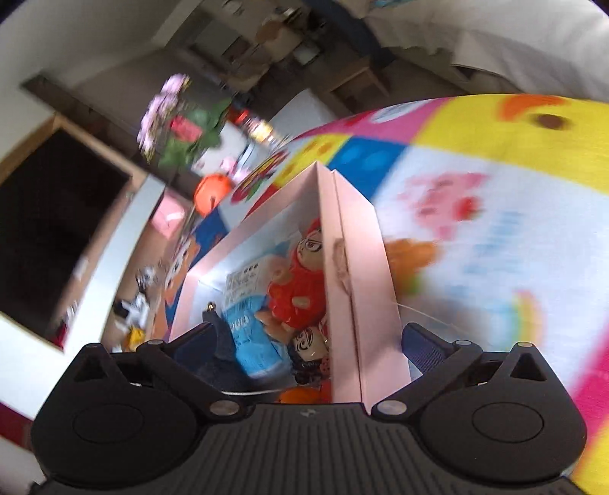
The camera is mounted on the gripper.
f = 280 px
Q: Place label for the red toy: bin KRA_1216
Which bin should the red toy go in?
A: Bin KRA_1216
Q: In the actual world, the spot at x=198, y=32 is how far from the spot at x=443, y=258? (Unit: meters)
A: 6.37
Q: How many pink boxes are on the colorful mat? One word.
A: One
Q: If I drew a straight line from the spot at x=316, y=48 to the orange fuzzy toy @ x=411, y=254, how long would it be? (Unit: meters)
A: 4.29
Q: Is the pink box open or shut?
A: Open
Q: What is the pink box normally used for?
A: Storing things
